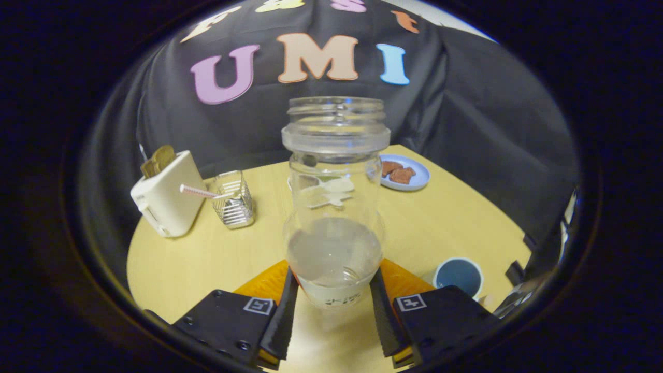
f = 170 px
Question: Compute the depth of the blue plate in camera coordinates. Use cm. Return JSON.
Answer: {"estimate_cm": 49.2}

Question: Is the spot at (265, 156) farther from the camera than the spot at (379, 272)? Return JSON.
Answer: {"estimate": true}

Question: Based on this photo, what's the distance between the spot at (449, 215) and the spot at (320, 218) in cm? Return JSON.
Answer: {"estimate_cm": 39.6}

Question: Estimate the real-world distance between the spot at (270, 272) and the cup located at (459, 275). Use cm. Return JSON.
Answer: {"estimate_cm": 23.3}

